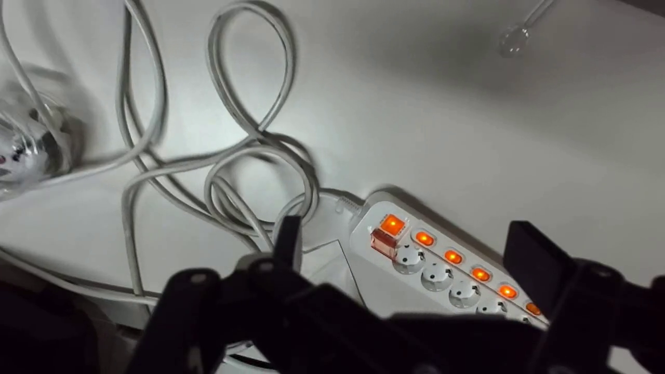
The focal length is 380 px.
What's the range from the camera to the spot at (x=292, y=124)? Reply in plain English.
The distance between the lens and the spot at (x=292, y=124) is 430 mm.

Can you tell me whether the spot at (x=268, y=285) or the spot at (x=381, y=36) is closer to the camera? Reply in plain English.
In the depth comparison of the spot at (x=268, y=285) and the spot at (x=381, y=36), the closer one is the spot at (x=268, y=285).

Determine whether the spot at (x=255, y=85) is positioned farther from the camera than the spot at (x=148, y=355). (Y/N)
Y

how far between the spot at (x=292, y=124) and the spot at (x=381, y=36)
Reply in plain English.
Straight-line distance, the spot at (x=292, y=124) to the spot at (x=381, y=36): 134 mm.

